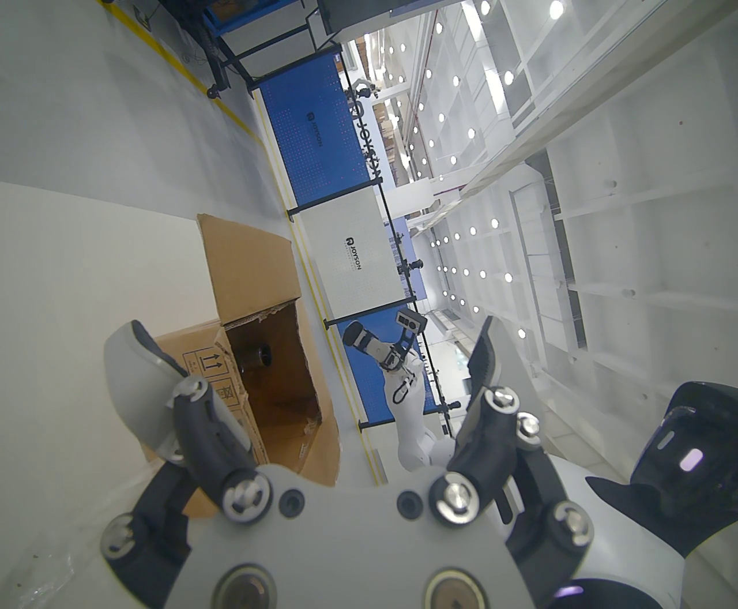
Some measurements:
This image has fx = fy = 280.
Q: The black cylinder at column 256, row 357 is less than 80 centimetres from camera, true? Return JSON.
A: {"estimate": true}
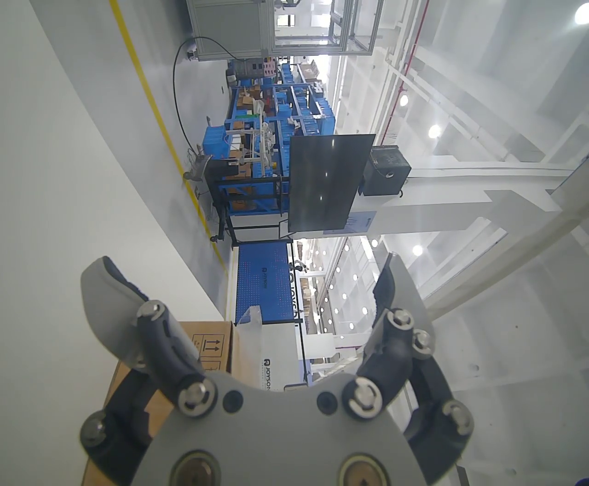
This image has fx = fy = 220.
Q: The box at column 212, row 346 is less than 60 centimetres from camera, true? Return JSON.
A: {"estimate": true}
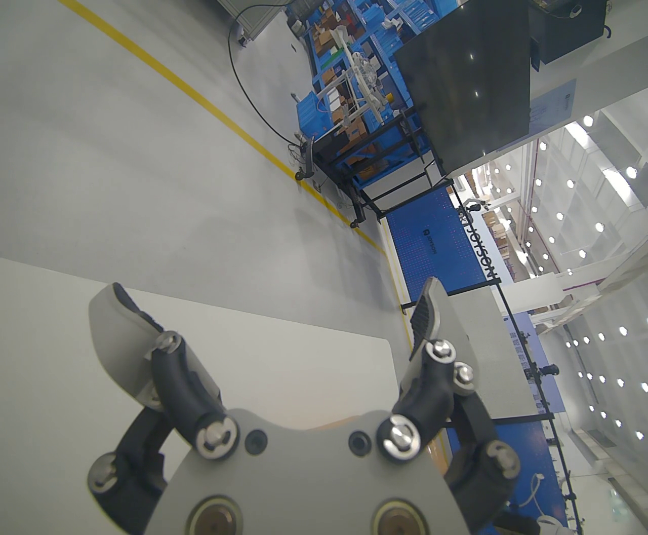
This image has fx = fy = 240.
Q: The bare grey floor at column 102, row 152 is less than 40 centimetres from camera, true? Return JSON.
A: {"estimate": false}
